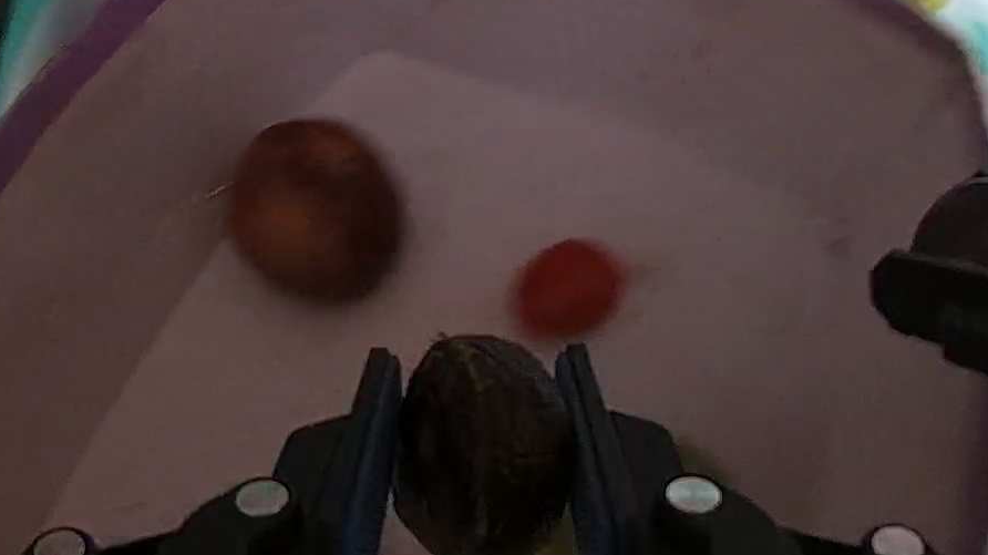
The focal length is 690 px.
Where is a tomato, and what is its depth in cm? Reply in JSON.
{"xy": [573, 285], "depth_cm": 22.6}
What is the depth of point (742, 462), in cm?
21.7
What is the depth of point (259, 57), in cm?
24.5
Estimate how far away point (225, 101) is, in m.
0.24
